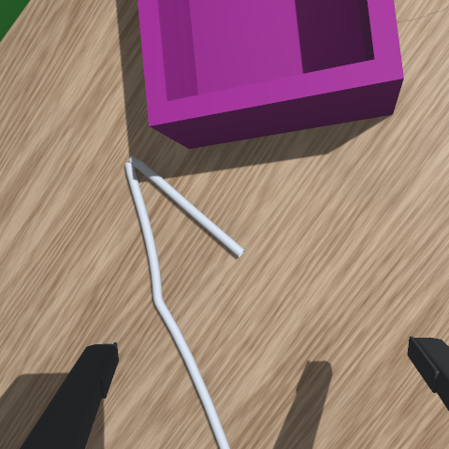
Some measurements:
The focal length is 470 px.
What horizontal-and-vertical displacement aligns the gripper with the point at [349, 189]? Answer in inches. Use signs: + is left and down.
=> [-1.5, -1.1]
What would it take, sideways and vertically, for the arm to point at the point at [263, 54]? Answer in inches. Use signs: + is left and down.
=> [-0.2, -3.0]
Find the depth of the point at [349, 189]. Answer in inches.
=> 6.9
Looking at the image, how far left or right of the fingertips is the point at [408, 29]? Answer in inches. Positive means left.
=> -2.3
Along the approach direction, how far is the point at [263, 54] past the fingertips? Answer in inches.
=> 3.5
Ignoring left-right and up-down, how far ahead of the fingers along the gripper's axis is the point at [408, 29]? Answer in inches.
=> 3.1
